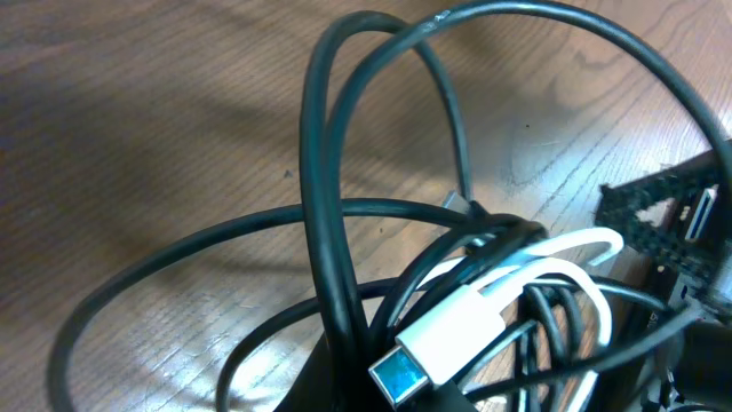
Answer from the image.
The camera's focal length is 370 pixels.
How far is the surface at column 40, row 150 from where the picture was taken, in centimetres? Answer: 15.5 centimetres
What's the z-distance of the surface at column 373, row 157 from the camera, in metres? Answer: 0.231 metres
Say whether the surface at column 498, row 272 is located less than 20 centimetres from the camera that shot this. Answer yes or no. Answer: yes
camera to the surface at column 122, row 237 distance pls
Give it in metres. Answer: 0.165 metres
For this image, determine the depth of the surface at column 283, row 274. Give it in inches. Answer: 7.7 inches
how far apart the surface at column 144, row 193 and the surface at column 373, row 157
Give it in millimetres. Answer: 125 millimetres
